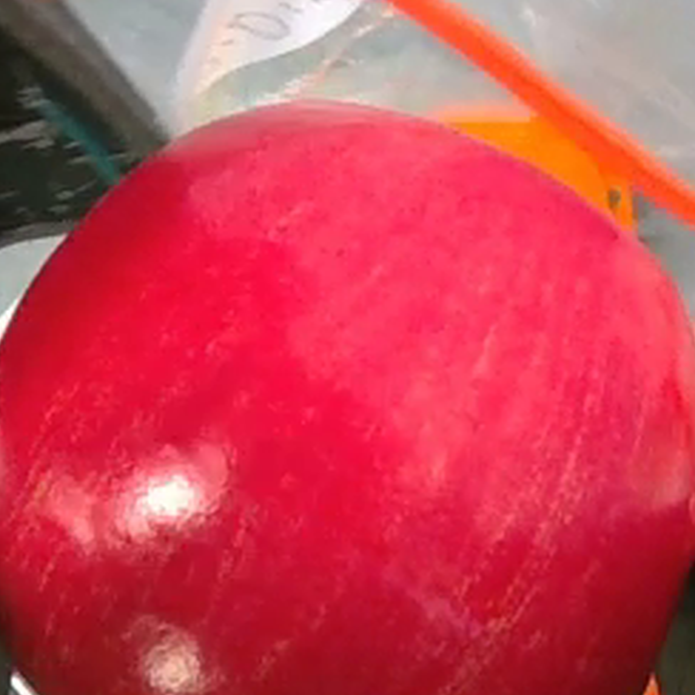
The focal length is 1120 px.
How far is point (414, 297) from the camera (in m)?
0.099
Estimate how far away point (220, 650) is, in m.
0.094
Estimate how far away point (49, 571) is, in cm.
9.9
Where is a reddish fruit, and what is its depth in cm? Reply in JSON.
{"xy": [337, 514], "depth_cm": 9.3}
